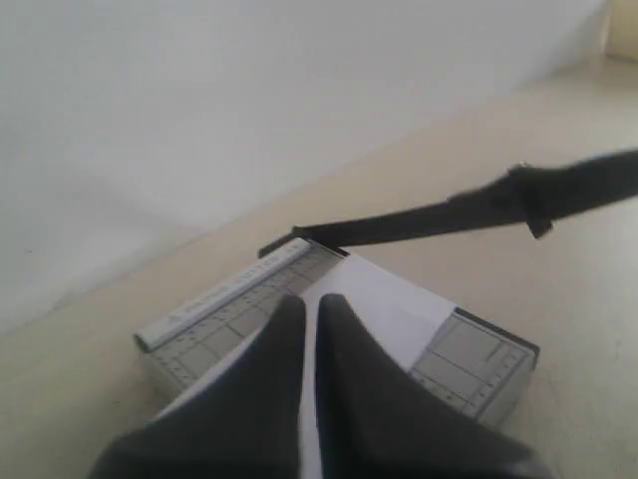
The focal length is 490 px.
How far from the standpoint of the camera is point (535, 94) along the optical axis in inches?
33.94

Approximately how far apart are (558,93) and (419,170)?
1.235 ft

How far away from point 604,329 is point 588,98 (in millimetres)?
568

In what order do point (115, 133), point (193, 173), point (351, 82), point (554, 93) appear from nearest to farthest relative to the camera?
point (115, 133)
point (193, 173)
point (351, 82)
point (554, 93)

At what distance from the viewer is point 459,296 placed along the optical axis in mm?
433

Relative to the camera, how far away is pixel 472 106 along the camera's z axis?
82.8 cm

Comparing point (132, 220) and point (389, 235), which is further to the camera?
point (132, 220)

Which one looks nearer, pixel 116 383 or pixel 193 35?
pixel 116 383

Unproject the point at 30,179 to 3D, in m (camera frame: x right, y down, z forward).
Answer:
(-0.237, -0.032, 0.410)

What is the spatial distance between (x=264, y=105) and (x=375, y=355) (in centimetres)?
48.4

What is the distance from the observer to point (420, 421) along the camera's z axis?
0.207 feet

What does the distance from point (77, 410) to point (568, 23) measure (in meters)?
1.018

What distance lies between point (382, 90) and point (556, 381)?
434 mm

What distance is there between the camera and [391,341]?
0.340m

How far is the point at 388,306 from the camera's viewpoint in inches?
14.66

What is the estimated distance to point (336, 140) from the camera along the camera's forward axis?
0.640m

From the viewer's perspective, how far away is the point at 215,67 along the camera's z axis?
0.484 metres

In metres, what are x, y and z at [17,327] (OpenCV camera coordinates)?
(-0.273, 0.100, 0.451)

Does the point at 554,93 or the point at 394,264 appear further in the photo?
the point at 554,93

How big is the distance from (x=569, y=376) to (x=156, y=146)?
39.9 cm

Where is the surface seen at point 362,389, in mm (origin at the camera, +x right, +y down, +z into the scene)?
(7, 25, 73)

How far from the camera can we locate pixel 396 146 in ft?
2.394

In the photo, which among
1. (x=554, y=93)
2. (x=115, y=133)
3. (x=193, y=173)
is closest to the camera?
(x=115, y=133)
